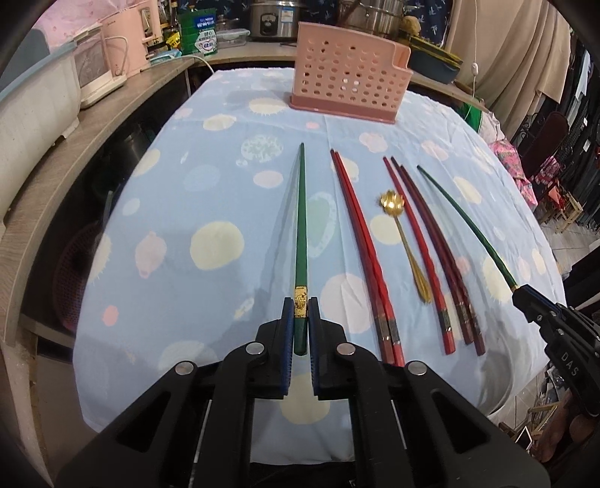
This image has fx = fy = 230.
Which is further off, the pink holder at (349, 86) or the desk at (188, 210)? -> I'd go with the pink holder.
the depth at pixel (275, 242)? Give it in centimeters. -> It's roughly 18.9 cm from the lens.
Looking at this photo, what's the depth of the single red chopstick at (423, 244)? Give it in centimeters. -> Close to 20.0 cm.
Estimate how far from the lens pixel (342, 253) is. Give it in centimeters. -> Its depth is about 19.1 cm.
please estimate depth for pixel (183, 134)
Give it in centimeters. -> Maybe 26.5 cm.
